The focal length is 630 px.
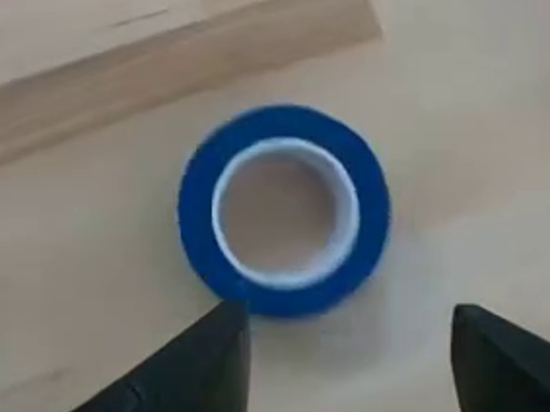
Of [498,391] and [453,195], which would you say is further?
[453,195]

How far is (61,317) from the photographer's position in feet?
0.702

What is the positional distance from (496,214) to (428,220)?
0.094ft

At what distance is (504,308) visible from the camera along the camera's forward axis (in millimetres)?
241

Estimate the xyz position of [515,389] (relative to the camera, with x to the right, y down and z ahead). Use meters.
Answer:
(0.031, 0.023, 0.078)

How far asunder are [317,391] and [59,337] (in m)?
0.092

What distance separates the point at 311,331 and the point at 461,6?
5.50 inches

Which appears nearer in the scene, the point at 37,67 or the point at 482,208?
the point at 37,67

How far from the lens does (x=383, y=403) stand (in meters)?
0.231

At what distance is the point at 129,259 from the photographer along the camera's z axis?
0.219m

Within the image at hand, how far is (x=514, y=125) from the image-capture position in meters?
0.248

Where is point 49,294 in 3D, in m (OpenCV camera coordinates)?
(-0.076, 0.030, 0.214)

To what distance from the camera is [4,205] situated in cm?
21.4

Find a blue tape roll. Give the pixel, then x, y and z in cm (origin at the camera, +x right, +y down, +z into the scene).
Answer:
[284, 212], at (0.4, 0.3, 22.8)

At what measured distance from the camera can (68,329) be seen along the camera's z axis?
0.214m

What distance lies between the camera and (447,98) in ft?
0.801

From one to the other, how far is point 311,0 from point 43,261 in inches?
5.31

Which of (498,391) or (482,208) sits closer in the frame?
(498,391)
